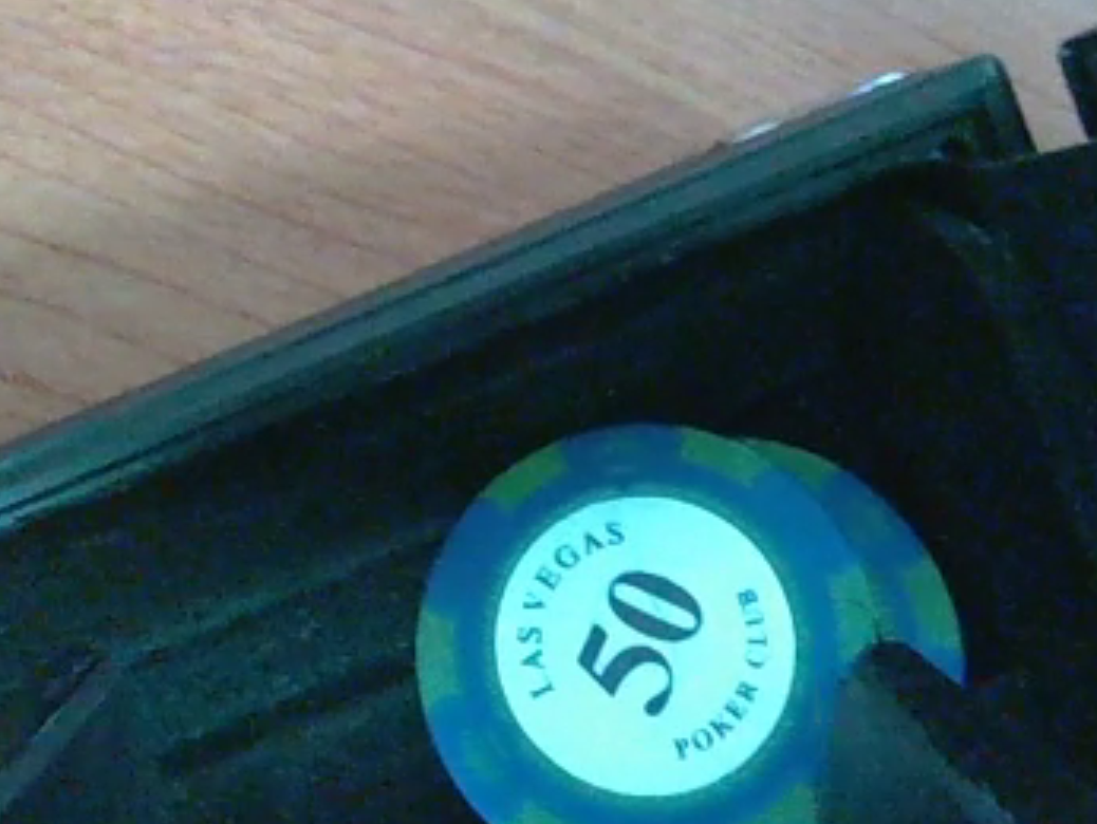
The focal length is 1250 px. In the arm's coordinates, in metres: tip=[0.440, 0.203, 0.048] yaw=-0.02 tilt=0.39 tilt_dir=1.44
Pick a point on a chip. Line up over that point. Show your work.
Chip: pixel (651, 603)
Going straight down, the gripper lands at: (475, 646)
Gap right in the picture ≈ 0.015 m
Gap up in the picture ≈ 0.003 m
Picture right, in the arm's axes = (cos(yaw), sin(yaw)) = (cos(-0.02), sin(-0.02)) = (1.000, -0.020)
Picture up, in the arm's axes = (-sin(yaw), cos(yaw)) = (0.020, 1.000)
Move = gap right × picture right + gap up × picture up = 0.015 × (1.000, -0.020) + 0.003 × (0.020, 1.000) = (0.015, 0.003) m
Target = tip + move = (0.440, 0.203) + (0.015, 0.003) = (0.455, 0.206) m
Distance to move = √(0.015² + 0.003²) = 0.015 m
Lined up before the move (within 0.02 m)? 0.015 < 0.02, so yes
